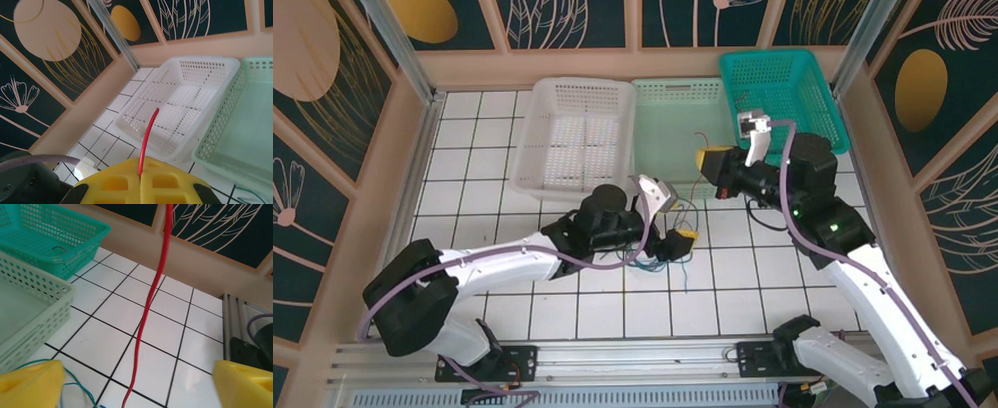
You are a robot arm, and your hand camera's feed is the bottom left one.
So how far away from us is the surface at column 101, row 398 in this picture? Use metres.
about 0.254 m
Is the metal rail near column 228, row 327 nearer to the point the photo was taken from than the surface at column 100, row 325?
no
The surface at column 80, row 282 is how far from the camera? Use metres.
about 0.433 m
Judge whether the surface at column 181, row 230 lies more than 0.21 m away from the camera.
yes
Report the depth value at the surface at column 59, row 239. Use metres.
about 0.529 m
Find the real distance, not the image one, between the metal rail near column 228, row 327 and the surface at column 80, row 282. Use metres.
about 0.407 m
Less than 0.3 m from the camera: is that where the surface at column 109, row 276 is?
no
